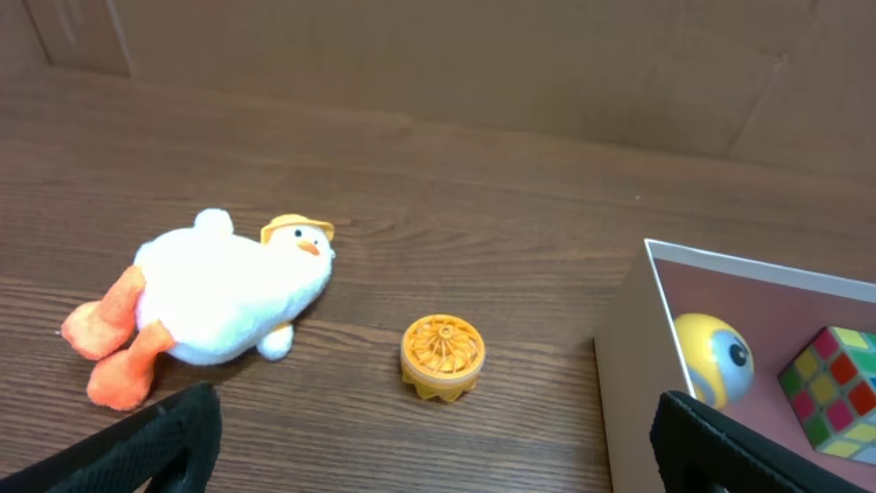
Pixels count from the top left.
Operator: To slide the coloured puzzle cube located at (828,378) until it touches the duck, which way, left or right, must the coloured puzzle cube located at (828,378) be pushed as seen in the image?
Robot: Left
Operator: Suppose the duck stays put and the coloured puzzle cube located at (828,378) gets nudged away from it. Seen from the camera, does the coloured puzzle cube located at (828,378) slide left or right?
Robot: Right
